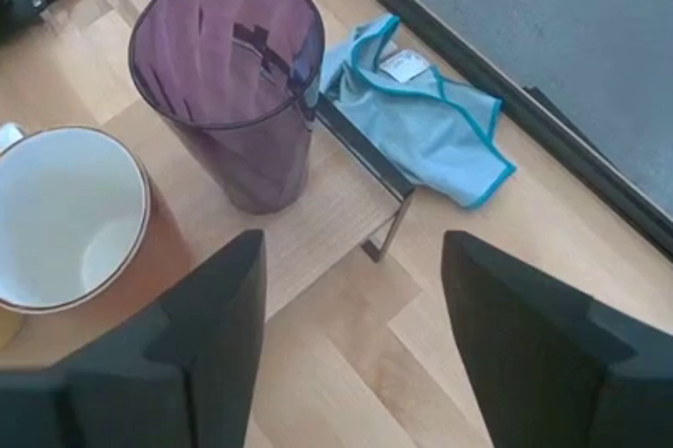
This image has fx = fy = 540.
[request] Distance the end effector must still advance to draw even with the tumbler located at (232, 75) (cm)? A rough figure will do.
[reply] About 23 centimetres
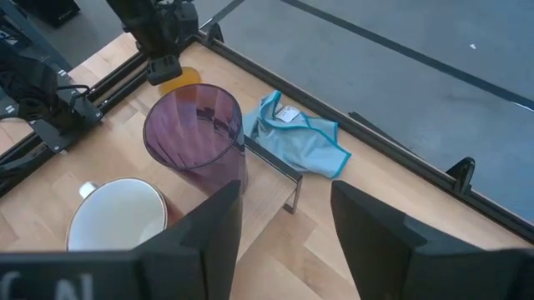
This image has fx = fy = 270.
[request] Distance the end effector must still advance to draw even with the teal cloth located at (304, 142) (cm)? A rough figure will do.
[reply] About 42 centimetres
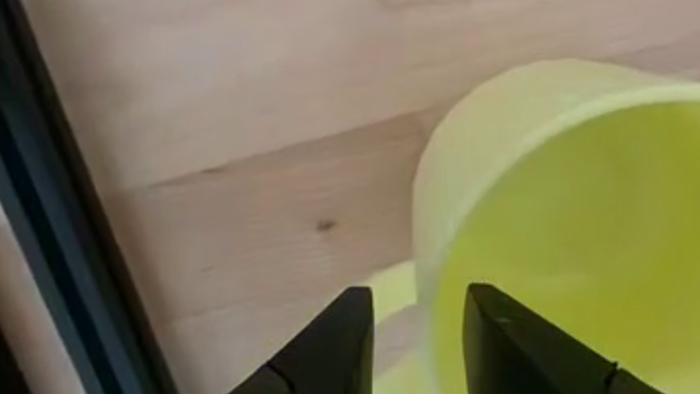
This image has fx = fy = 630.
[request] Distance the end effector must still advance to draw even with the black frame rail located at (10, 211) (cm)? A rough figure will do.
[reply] About 9 centimetres
